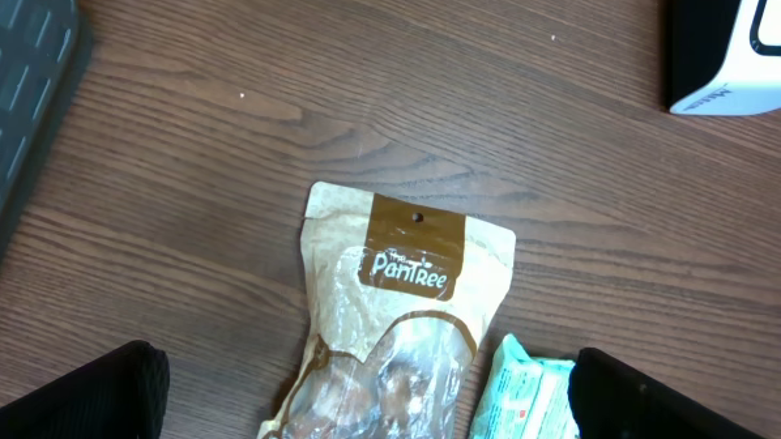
Along where the gripper points, the separation between its tips and the white barcode scanner seen at x=724, y=11 is 240 millimeters.
Aligning the fingers with the white barcode scanner seen at x=724, y=11, as seen in the wrist camera, takes a vertical move of 72 millimeters up.
Relative to the end effector, the white barcode scanner seen at x=724, y=11 falls on the right.
